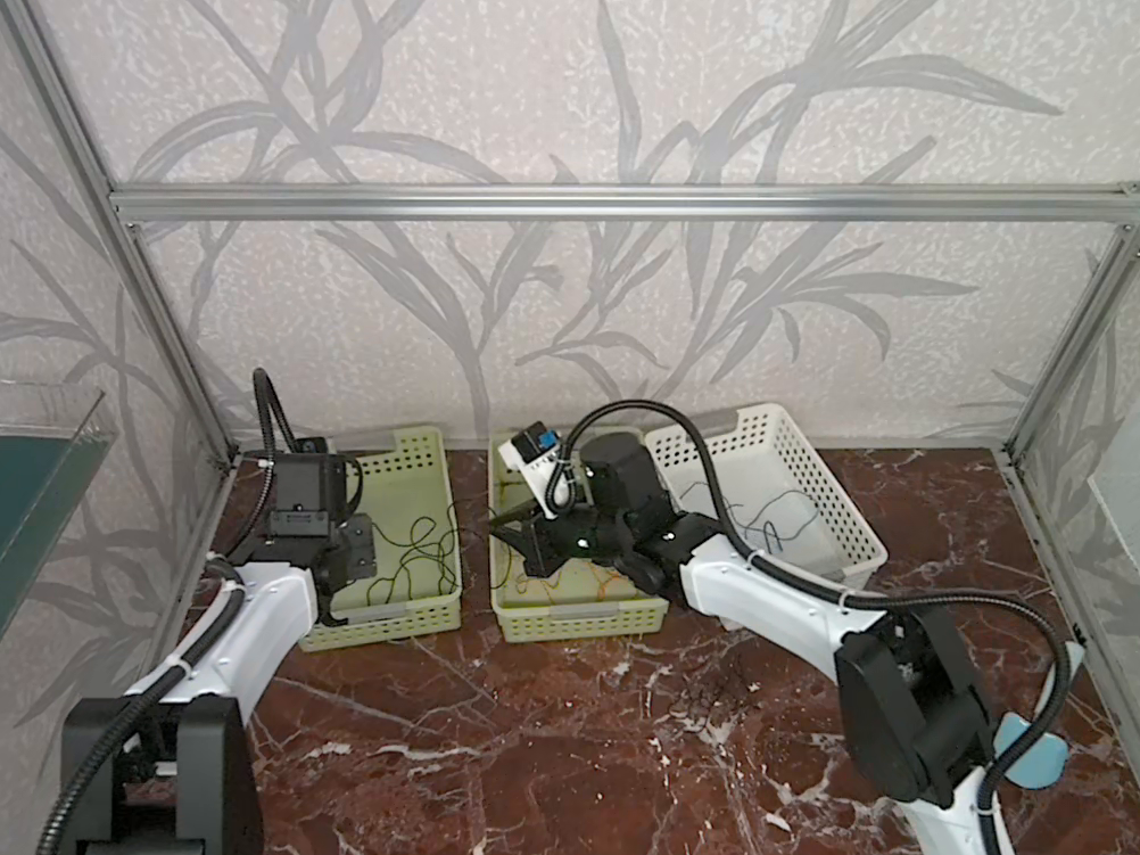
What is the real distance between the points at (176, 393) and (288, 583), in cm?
66.1
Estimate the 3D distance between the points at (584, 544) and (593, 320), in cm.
41.6
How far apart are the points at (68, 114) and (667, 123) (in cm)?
62.8
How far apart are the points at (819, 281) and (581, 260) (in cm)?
30.9
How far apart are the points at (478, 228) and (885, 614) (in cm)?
68.5
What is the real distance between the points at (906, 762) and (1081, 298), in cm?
81.1
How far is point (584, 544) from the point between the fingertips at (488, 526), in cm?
14.2
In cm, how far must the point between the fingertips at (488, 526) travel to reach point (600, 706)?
24.7
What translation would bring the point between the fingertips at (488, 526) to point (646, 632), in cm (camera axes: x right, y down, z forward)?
18.2, 13.1, 10.3
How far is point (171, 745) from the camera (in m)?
0.500
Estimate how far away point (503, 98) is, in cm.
90.2
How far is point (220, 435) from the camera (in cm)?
123.3
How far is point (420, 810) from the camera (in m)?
0.893
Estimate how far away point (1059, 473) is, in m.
1.201
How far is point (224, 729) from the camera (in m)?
0.468
